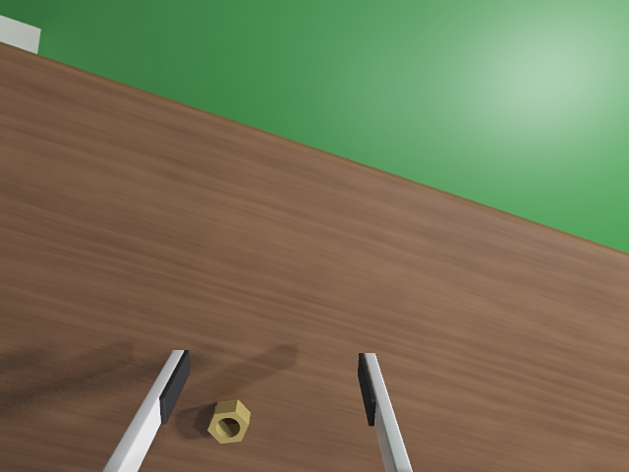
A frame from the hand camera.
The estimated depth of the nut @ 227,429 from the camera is 0.232 m.
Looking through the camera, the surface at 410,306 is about 0.221 m away.
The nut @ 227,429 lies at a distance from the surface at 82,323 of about 0.096 m.
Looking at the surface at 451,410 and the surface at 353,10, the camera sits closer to the surface at 451,410.
